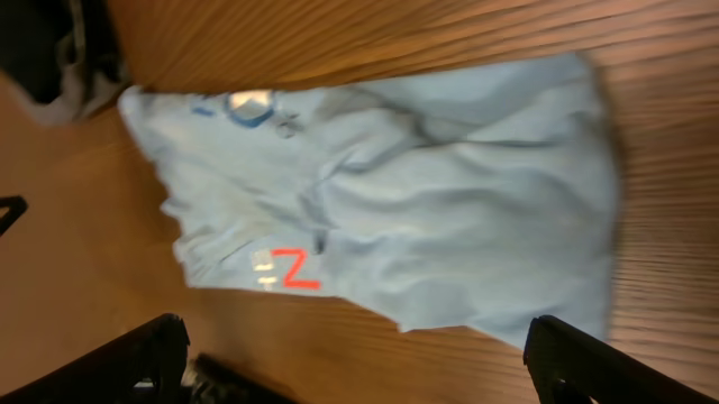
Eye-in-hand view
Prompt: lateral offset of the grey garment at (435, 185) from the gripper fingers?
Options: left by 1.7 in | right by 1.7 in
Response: right by 1.7 in

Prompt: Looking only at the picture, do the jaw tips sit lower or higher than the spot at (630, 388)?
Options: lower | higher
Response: higher

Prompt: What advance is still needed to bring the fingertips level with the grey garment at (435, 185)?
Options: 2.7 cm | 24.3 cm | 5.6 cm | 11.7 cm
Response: 11.7 cm

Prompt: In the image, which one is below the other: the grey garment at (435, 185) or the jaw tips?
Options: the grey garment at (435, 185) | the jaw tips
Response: the jaw tips

